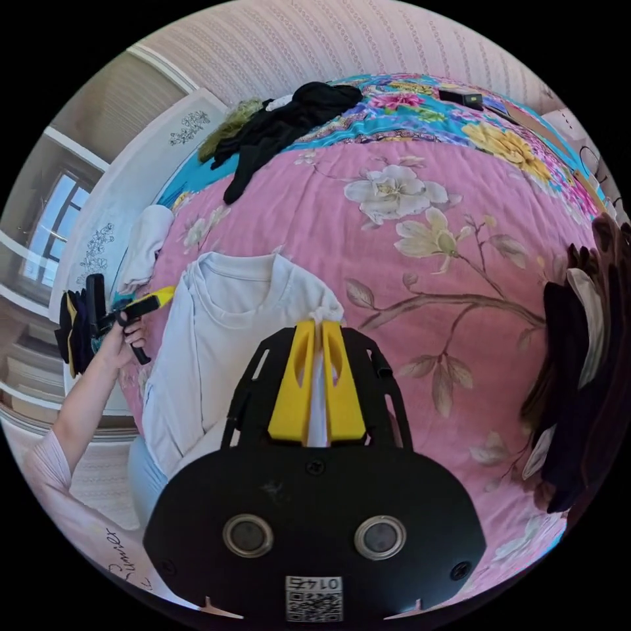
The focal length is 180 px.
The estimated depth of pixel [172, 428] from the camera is 275 millimeters.
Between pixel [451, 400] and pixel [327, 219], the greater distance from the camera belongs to pixel [327, 219].
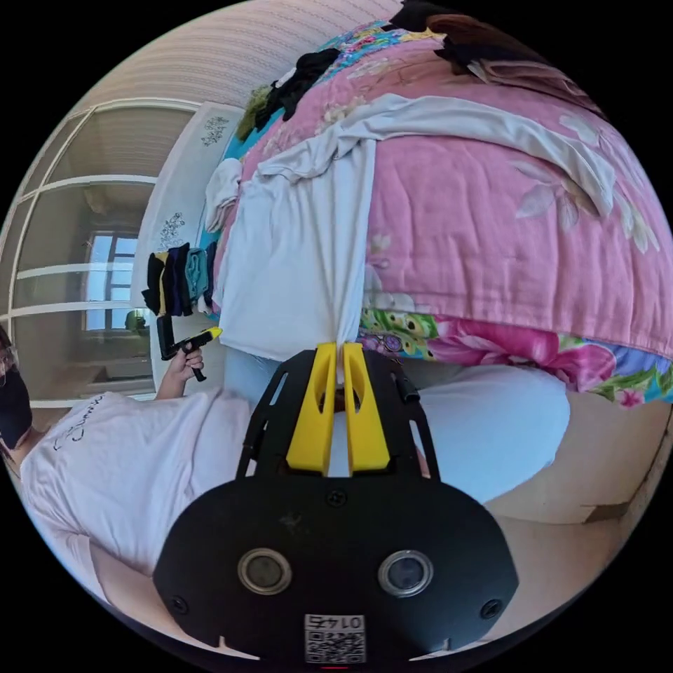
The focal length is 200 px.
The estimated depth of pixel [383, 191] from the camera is 227 millimeters.
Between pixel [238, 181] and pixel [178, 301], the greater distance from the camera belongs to pixel [178, 301].
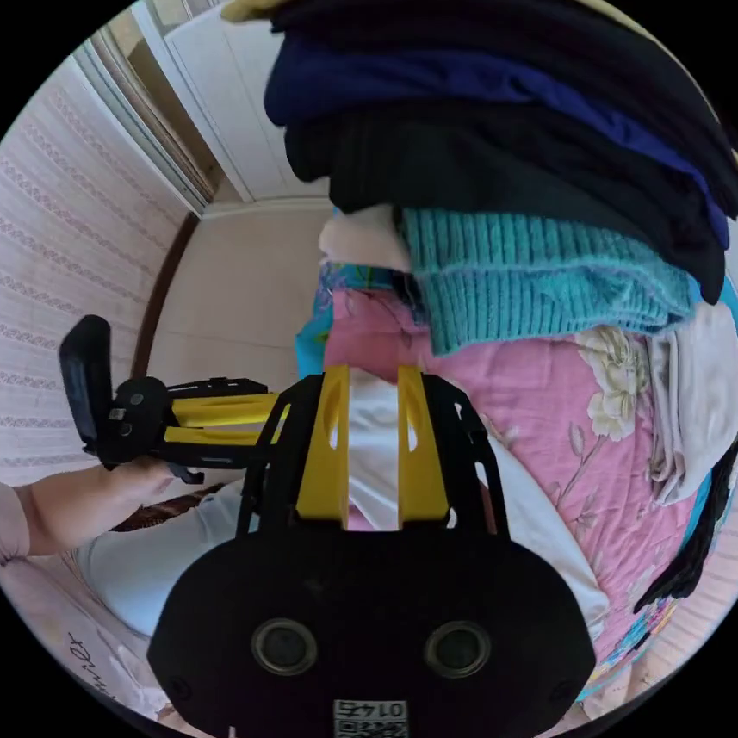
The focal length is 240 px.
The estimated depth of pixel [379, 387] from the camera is 234 millimeters.
